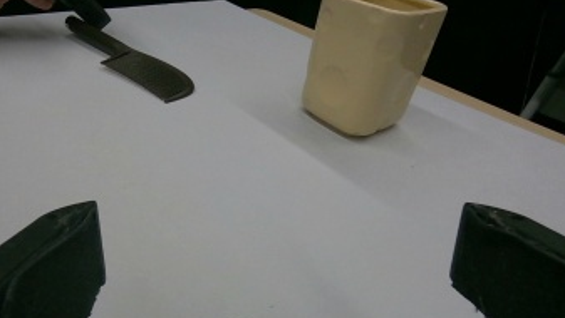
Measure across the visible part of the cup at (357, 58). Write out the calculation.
True span ≈ 9.4 cm
Opposite edges: (313, 46), (420, 75)
Apparent span = √((420 - 313)² + (75 - 46)²) = 111 px
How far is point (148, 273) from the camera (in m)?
0.198
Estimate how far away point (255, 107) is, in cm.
35.5
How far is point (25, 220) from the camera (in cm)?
21.7
